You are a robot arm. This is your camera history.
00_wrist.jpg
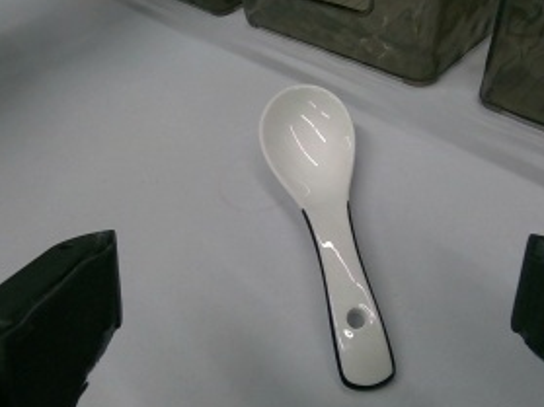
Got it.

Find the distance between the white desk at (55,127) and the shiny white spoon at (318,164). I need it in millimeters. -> 172 mm
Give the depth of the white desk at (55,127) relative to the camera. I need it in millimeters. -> 261 mm
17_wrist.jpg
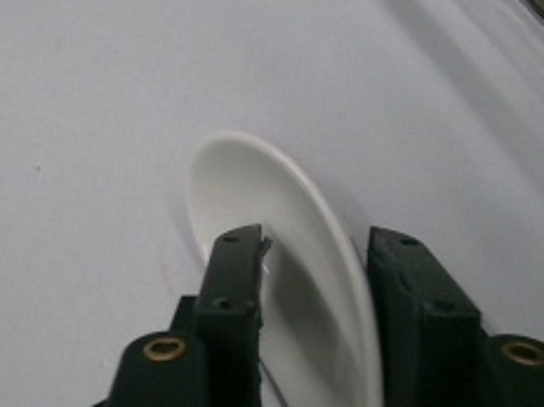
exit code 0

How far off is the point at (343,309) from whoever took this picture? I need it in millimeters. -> 86 mm
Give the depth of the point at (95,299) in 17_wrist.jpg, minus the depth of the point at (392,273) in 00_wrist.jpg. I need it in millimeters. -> -35 mm
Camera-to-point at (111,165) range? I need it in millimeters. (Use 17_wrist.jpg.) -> 133 mm
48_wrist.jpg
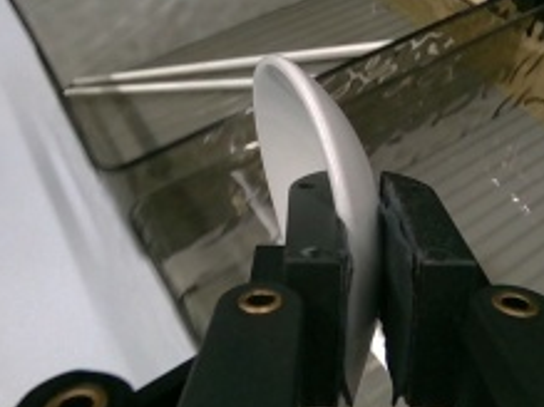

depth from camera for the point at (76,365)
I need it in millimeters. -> 250 mm
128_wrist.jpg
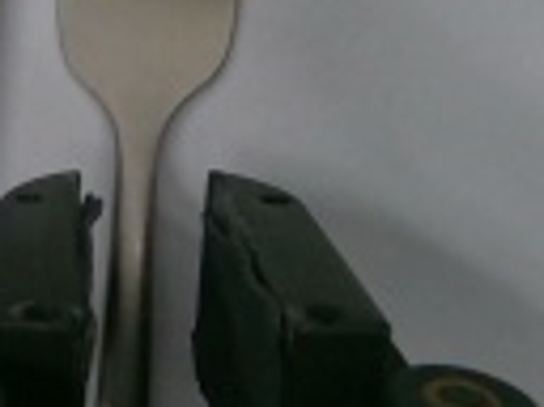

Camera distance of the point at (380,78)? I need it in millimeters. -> 120 mm
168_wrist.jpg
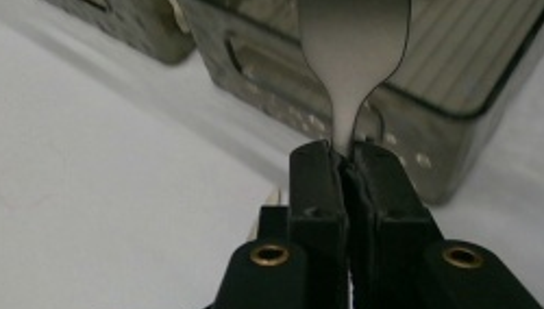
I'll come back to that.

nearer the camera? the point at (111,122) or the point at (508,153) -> The point at (508,153)
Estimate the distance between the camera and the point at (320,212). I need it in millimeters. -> 76 mm
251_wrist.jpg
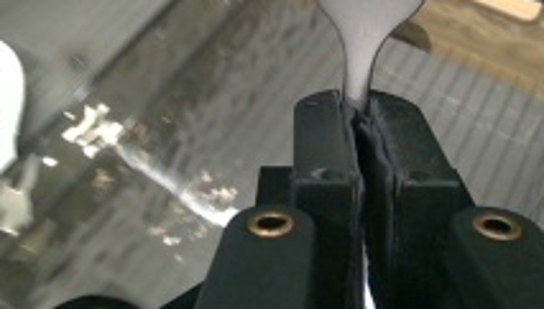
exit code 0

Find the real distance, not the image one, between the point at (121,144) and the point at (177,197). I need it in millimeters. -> 53 mm
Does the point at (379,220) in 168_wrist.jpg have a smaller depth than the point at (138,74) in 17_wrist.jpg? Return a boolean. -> True
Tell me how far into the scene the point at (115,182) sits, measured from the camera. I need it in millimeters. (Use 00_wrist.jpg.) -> 216 mm
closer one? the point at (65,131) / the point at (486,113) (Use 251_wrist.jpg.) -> The point at (65,131)
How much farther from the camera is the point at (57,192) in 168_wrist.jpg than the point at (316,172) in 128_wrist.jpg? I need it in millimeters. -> 138 mm
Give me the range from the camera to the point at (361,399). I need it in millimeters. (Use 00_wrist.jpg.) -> 127 mm
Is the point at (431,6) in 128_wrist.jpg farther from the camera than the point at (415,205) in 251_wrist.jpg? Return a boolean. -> True
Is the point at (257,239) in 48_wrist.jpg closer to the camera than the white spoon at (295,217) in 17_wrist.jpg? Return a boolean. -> False
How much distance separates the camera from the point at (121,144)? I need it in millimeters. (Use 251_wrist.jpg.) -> 234 mm
